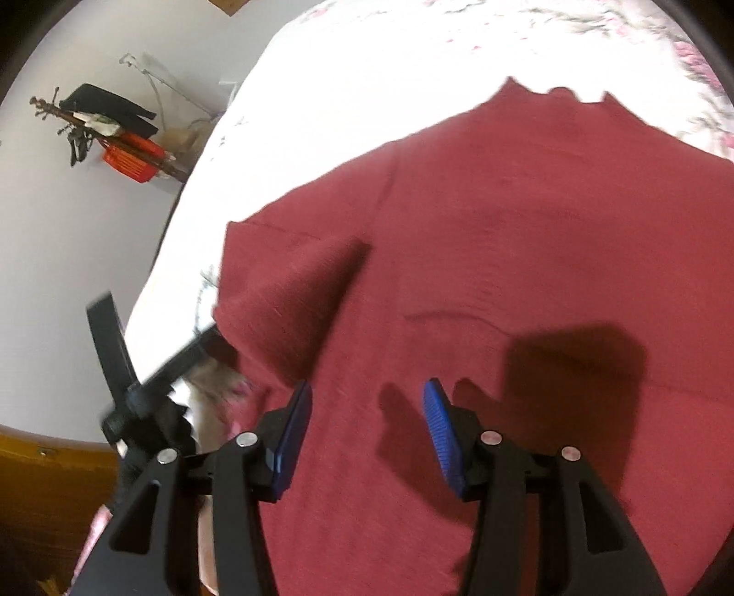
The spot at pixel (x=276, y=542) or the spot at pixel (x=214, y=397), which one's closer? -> The spot at pixel (x=276, y=542)
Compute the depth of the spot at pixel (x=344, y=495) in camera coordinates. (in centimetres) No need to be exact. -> Roughly 16 cm
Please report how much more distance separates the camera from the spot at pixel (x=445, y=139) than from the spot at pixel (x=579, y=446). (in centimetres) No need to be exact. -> Roughly 10 cm
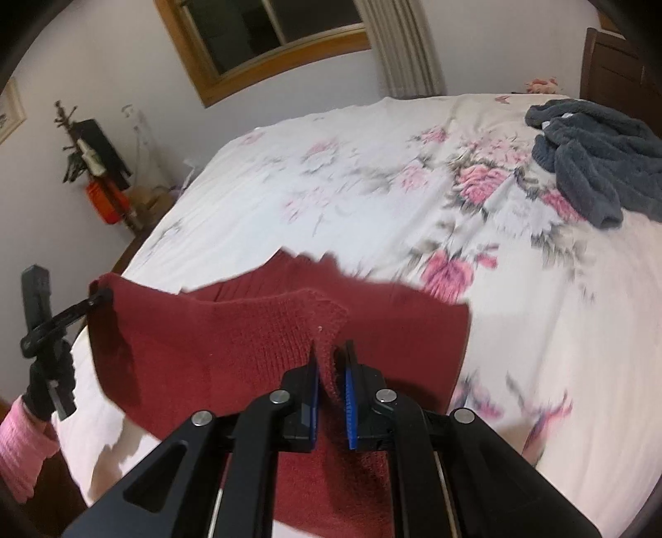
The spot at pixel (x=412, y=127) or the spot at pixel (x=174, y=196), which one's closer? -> The spot at pixel (x=412, y=127)
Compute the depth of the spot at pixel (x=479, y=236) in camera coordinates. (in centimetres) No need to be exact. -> Roughly 35 cm
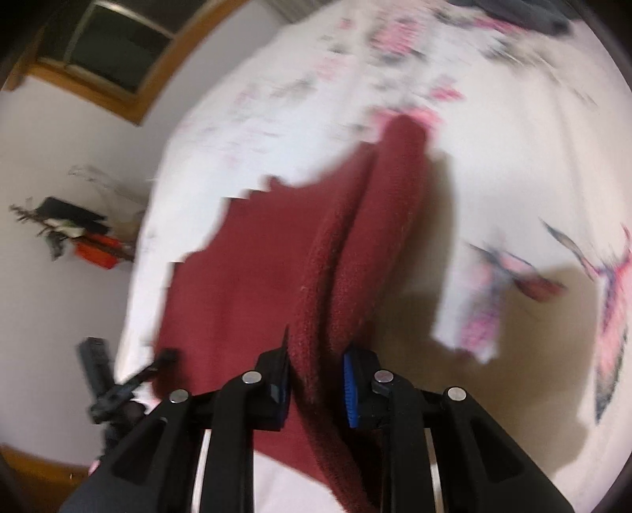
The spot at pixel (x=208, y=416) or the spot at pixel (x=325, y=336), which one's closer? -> The spot at pixel (x=208, y=416)
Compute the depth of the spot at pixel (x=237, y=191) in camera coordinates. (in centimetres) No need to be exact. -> Roughly 41 cm
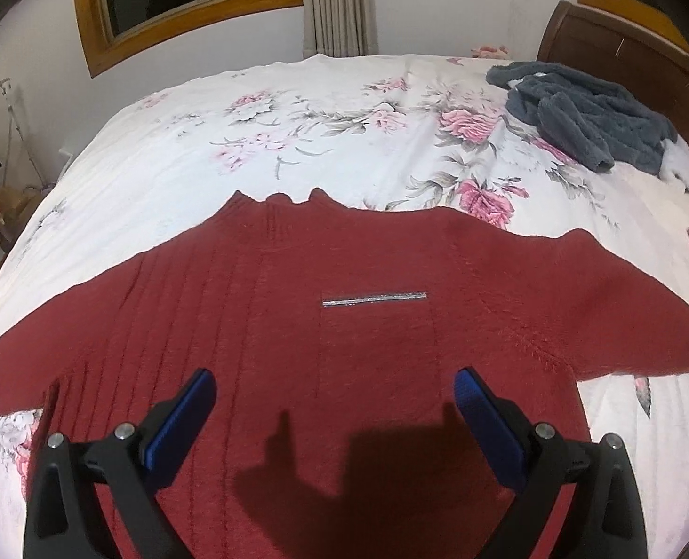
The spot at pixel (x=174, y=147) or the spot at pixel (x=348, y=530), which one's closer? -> The spot at pixel (x=348, y=530)
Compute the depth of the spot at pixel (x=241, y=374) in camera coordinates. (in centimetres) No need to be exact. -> Roughly 19 cm
